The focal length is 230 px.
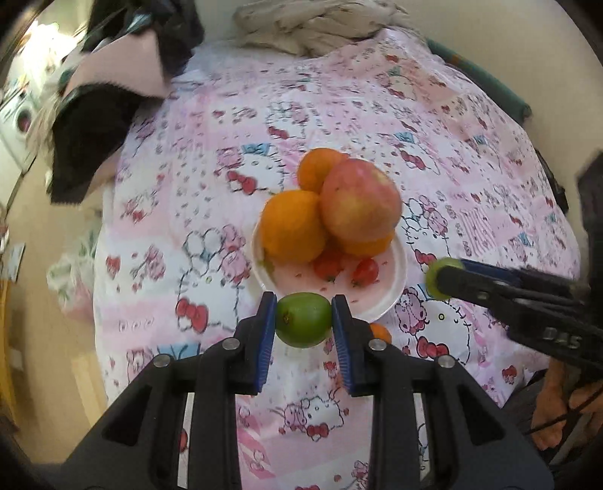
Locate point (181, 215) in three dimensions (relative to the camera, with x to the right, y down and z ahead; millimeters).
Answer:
(-170, -36, 294)

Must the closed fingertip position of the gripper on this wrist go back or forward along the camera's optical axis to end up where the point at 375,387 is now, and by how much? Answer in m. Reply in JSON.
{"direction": "back", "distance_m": 0.065}

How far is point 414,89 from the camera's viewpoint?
56.7cm

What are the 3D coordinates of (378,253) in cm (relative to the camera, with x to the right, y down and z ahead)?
(9.5, 1.5, 28.0)

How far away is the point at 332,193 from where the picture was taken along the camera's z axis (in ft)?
0.665

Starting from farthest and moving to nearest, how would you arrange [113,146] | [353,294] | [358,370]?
1. [113,146]
2. [353,294]
3. [358,370]

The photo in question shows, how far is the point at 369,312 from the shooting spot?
0.246m

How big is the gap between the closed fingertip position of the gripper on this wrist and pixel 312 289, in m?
0.149

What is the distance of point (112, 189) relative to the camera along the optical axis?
0.972ft

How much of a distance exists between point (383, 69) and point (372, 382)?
850 mm

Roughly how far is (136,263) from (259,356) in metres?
0.264

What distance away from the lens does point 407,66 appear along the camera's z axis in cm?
54.5

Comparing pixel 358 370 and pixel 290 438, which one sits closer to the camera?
pixel 358 370

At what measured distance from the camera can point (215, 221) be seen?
0.300m

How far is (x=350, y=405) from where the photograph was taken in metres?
0.202

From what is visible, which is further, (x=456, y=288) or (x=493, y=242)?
(x=493, y=242)

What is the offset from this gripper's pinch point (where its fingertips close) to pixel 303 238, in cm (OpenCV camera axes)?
(0.1, -3.8, 10.4)

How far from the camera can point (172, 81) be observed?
0.478m

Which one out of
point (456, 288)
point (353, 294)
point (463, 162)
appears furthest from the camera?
point (463, 162)

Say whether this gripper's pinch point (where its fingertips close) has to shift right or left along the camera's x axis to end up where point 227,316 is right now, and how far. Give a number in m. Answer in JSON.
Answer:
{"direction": "left", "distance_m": 0.082}

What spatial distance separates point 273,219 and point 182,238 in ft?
0.452

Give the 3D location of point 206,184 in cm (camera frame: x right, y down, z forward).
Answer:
(-14.9, -8.7, 32.9)

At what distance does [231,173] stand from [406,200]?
0.982 feet

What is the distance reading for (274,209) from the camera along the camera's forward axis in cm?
23.9

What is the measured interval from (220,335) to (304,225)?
0.479 ft

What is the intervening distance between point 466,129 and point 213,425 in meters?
0.801

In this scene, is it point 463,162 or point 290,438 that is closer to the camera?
point 290,438
